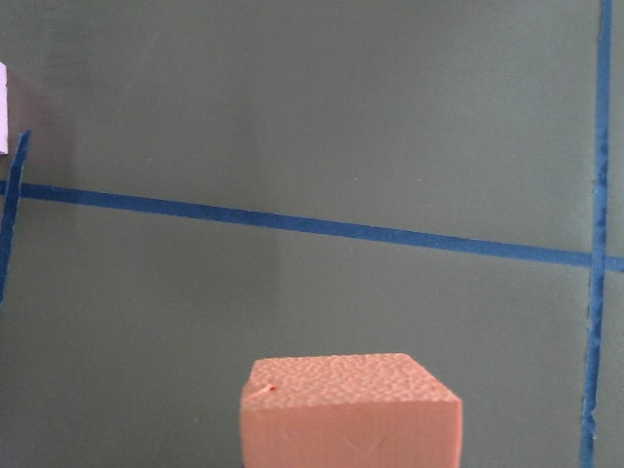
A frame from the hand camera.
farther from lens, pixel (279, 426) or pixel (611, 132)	pixel (611, 132)
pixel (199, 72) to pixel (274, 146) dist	2.8 inches
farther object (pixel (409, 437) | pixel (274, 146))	pixel (274, 146)
